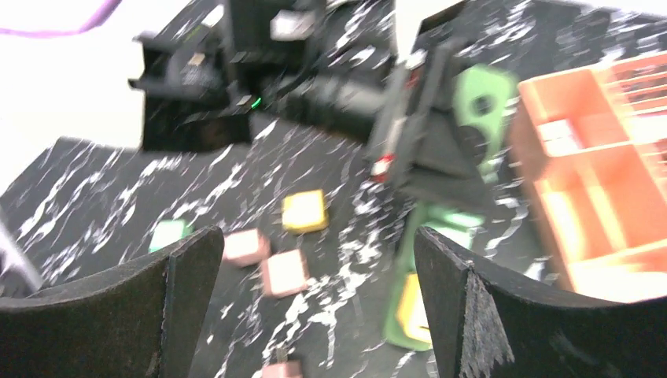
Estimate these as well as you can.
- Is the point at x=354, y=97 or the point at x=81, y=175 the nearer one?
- The point at x=354, y=97
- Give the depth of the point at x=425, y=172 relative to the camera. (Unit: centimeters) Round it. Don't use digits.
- Twenty-three centimetres
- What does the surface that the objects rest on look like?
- Black with white marble-like veins
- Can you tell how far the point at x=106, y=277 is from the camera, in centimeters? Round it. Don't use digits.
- Nine centimetres
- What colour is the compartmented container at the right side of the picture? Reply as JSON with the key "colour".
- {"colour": "orange"}
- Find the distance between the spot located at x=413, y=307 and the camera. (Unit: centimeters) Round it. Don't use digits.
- Twenty-six centimetres
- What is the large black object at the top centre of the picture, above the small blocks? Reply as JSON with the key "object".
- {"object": "robot gripper"}
